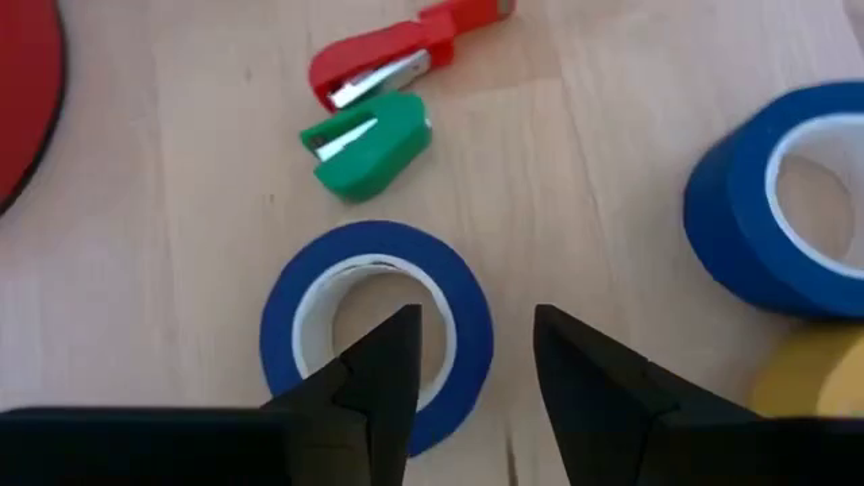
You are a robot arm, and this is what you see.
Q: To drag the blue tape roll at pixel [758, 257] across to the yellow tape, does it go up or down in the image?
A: Down.
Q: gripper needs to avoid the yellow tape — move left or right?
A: Left.
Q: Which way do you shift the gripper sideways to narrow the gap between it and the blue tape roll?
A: Right.
